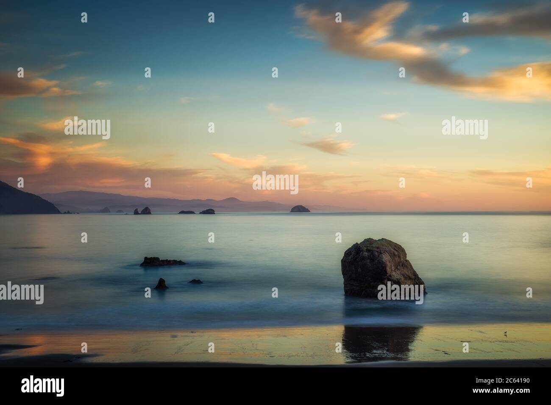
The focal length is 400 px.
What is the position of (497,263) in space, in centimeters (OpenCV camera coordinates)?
(1987, 550, 3625)

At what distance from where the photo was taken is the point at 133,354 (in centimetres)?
1132

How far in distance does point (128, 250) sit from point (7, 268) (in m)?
14.4

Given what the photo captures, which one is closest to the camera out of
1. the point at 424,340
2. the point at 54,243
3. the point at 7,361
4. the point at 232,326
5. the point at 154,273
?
the point at 7,361

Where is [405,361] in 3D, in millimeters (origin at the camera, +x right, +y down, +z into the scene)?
(3363, 4101, 10445)

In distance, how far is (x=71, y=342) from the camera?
42.7ft

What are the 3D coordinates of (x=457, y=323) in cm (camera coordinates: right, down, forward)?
(715, 478, 1590)

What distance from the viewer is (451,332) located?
1412 cm

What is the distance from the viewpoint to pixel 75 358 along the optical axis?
1079 centimetres

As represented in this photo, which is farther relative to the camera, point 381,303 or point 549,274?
point 549,274

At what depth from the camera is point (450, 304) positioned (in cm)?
1948

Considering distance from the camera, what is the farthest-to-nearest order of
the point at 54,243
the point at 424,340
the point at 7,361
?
the point at 54,243 → the point at 424,340 → the point at 7,361

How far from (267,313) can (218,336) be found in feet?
16.3

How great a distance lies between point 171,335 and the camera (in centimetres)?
1398

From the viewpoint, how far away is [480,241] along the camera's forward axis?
60375 millimetres

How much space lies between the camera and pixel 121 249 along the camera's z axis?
49.3 m

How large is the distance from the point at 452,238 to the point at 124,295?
59129 millimetres

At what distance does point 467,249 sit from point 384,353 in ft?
140

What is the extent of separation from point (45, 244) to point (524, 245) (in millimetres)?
65228

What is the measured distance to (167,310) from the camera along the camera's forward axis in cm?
1853

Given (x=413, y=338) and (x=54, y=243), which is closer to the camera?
(x=413, y=338)

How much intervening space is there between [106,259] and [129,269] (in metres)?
8.35
